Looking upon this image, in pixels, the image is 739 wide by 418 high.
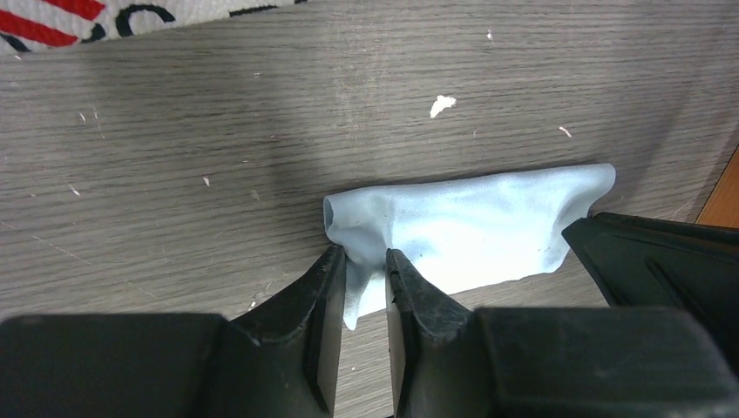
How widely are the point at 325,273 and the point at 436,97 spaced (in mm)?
71

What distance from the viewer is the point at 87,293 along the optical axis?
122 mm

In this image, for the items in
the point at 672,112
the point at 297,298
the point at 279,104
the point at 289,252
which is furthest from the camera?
the point at 672,112

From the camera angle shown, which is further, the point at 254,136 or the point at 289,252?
the point at 289,252

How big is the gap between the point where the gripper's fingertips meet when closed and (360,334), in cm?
5.2

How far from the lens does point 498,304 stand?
0.209 metres

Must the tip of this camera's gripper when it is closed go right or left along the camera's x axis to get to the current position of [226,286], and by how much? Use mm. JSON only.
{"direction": "left", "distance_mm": 51}

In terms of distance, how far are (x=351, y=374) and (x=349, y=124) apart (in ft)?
0.435

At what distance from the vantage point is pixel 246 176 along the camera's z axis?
0.397ft

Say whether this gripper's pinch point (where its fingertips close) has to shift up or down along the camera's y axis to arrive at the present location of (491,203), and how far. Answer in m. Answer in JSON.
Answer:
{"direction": "up", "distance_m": 0.021}

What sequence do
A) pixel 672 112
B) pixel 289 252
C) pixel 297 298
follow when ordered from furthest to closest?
pixel 672 112 > pixel 289 252 > pixel 297 298

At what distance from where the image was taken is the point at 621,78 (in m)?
0.157

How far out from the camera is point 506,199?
16.0 cm

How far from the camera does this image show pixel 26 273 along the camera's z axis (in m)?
0.112

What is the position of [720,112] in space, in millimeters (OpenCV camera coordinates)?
(182, -51, 193)

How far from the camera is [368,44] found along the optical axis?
11.4 centimetres

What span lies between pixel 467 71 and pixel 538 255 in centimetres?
10.9

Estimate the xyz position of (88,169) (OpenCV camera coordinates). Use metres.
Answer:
(-0.078, -0.012, 0.104)

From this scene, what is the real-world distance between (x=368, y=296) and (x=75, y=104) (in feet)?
0.390

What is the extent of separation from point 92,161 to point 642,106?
8.46 inches

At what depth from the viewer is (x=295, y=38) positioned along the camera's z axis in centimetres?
10.6

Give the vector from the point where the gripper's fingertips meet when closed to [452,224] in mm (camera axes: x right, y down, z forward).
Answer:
(38, -12, 9)

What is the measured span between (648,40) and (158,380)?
0.647 feet

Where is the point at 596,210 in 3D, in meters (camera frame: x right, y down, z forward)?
(0.120, -0.001, 0.197)

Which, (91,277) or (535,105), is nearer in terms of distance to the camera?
(91,277)

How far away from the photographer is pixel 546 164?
167mm
